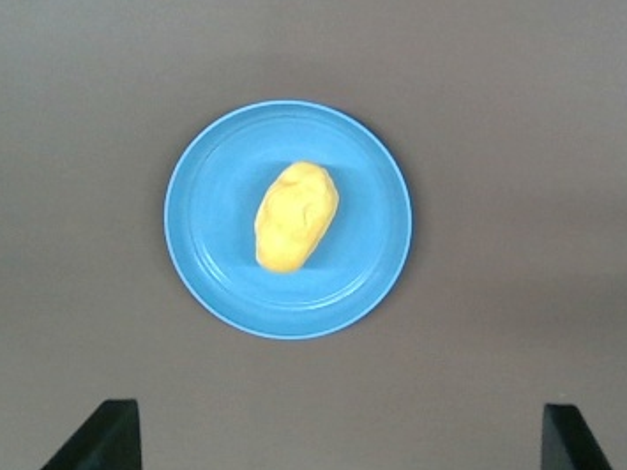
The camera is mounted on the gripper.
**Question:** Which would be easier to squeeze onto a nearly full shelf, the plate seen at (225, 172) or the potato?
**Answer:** the potato

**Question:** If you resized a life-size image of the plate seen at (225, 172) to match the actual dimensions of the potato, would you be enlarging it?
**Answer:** no

